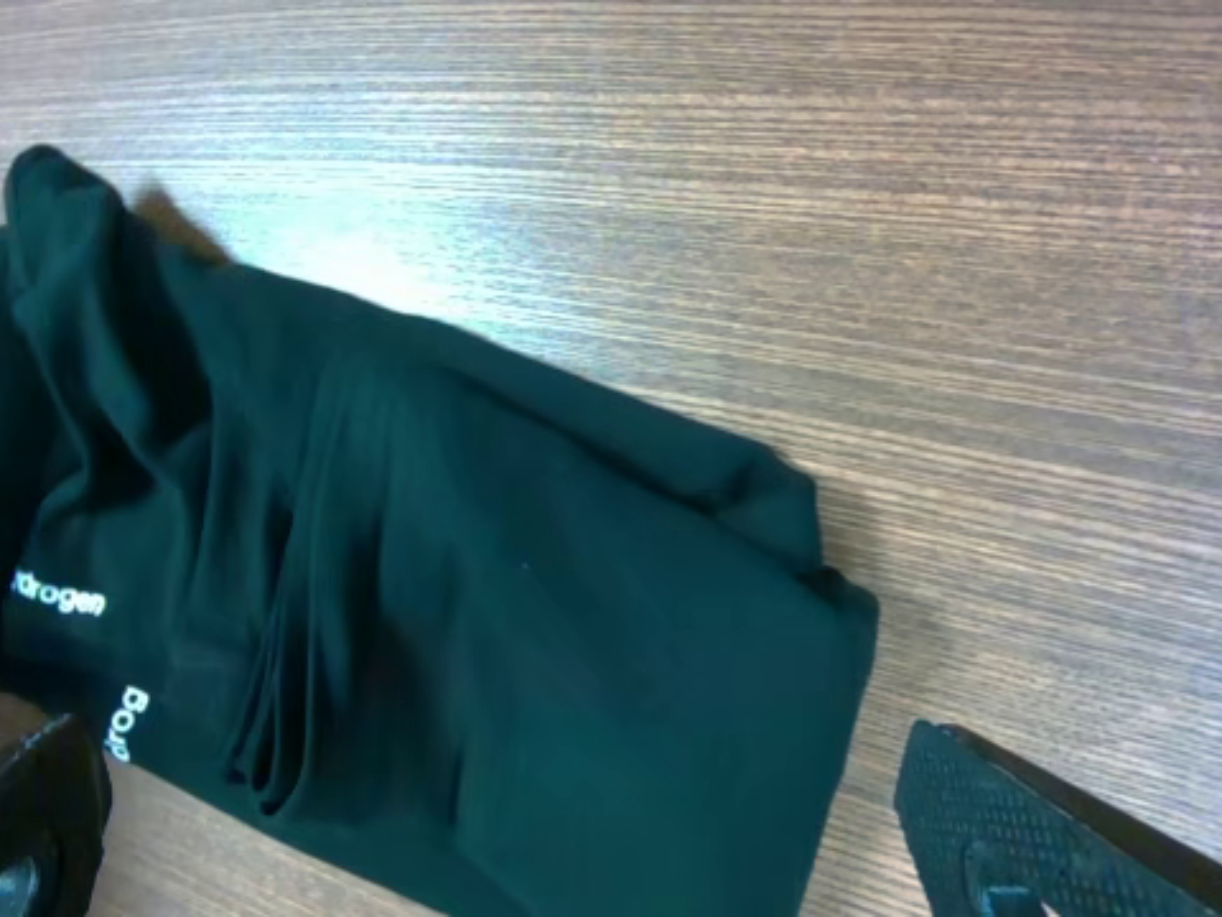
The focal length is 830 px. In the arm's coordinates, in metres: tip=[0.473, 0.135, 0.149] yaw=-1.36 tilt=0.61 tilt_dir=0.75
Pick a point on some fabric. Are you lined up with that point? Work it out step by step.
Fabric: pixel (423, 597)
Going straight down, the gripper lands at: (695, 623)
Gap right in the image ≈ -0.085 m
Gap up in the image ≈ 0.004 m
Image right, in the arm's axes = (cos(yaw), sin(yaw)) = (cos(-1.36), sin(-1.36)) = (0.209, -0.978)
Image up, in the arm's axes = (-sin(yaw), cos(yaw)) = (0.978, 0.209)
Move = gap right · image right + gap up · image up = -0.085 · (0.209, -0.978) + 0.004 · (0.978, 0.209) = (-0.014, 0.084) m
New position = tip + move = (0.473, 0.135) + (-0.014, 0.084) = (0.459, 0.219) m
Distance to move = √((-0.014)² + 0.084²) = 0.085 m
Lined up (within 0.02 m)? 0.085 ≥ 0.02, so no
